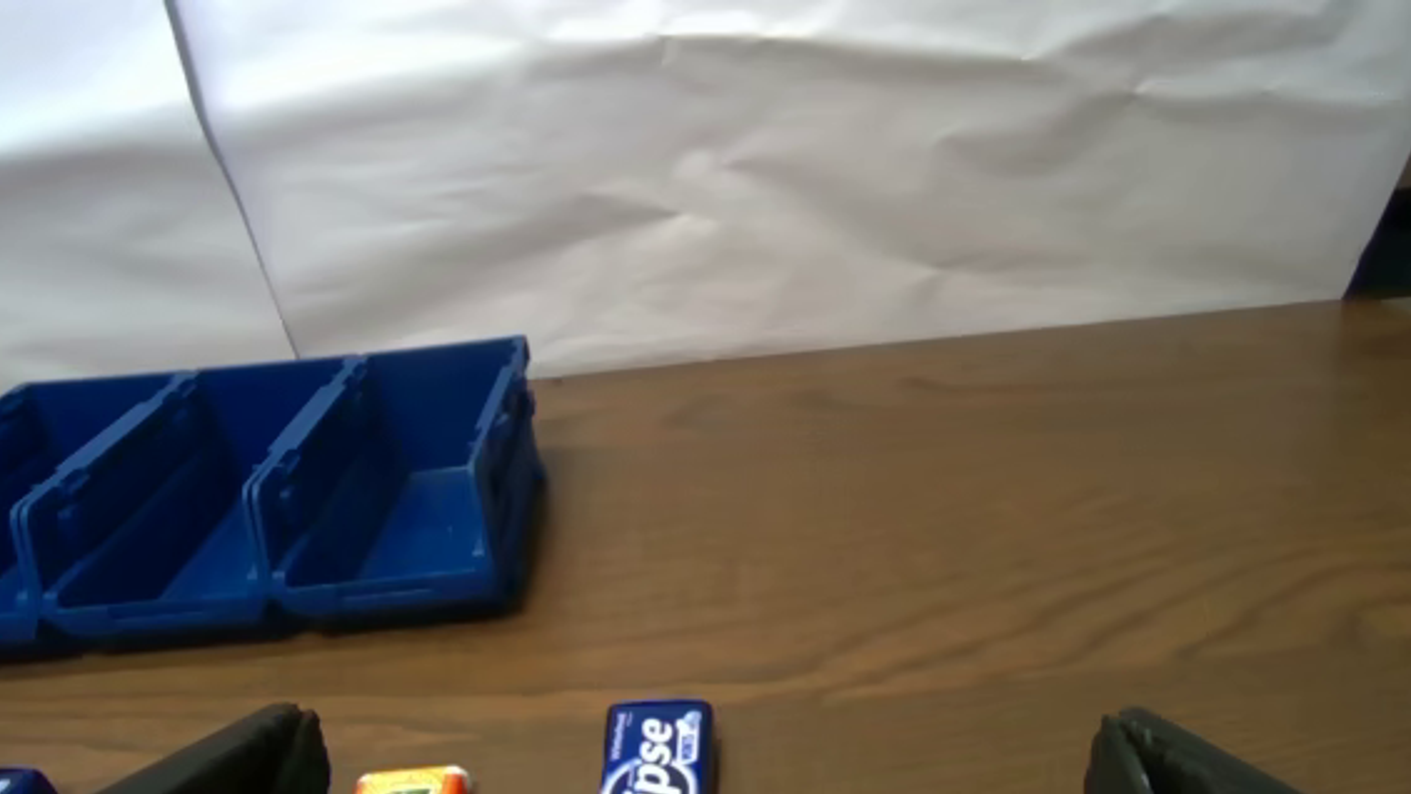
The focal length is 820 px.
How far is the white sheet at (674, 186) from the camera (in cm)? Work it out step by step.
Physical size ≈ 80.9 cm
Opposite edges: (238, 186), (1392, 186)
Apparent size = 1392 - 238 = 1154 px
Depth = focal length · physical size / apparent size = 820 · 80.9 / 1154 = 57.5 cm
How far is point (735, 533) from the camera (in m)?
0.431
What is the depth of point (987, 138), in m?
0.555
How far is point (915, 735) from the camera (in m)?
0.308
